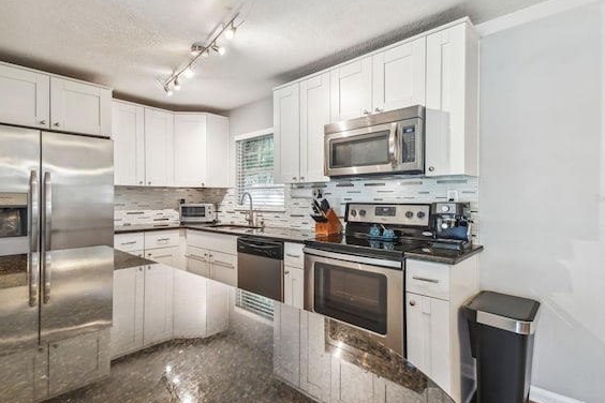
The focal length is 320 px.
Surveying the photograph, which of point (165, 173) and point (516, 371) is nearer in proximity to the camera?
point (516, 371)

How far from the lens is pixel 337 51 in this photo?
9.03 ft

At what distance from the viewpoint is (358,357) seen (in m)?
0.61

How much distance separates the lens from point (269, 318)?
80 cm

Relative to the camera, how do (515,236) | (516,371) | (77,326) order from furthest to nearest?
(515,236) > (516,371) > (77,326)

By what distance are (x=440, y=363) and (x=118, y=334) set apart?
1.75 metres

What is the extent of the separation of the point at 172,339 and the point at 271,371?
242 millimetres

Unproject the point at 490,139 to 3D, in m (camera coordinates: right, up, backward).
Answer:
(1.32, 0.43, -2.31)

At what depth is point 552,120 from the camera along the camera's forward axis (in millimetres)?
2096

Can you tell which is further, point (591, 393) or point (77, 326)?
point (591, 393)

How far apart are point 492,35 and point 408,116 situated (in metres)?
0.82

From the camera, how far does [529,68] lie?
217 centimetres

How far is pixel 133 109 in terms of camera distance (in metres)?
3.74

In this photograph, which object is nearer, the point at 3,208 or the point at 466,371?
the point at 466,371

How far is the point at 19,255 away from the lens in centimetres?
176

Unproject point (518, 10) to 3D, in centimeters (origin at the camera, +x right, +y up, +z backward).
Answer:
(143, 127, -218)

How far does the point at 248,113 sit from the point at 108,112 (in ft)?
5.29

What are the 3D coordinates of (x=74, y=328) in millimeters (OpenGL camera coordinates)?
(-507, -282, -700)

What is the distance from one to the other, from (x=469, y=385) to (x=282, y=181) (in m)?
2.17

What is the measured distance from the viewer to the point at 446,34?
2.16 meters

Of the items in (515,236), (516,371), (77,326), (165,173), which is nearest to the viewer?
(77,326)

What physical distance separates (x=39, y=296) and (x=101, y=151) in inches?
101

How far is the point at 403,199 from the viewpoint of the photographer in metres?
2.68
